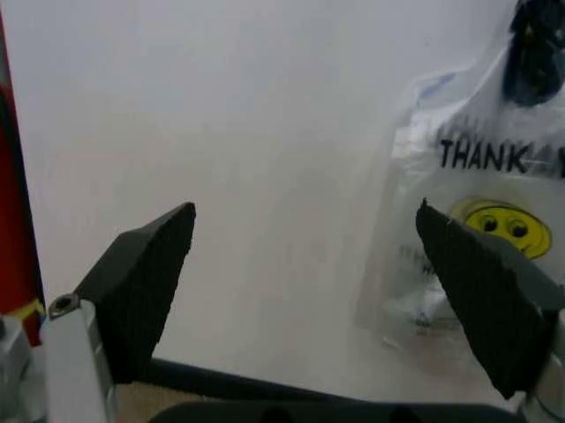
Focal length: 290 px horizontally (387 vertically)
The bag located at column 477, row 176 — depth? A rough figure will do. 17 inches
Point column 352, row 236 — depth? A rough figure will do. 19 inches
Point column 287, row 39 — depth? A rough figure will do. 17 inches
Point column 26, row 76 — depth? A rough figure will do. 18 inches
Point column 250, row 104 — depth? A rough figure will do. 18 inches
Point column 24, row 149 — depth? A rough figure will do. 20 inches
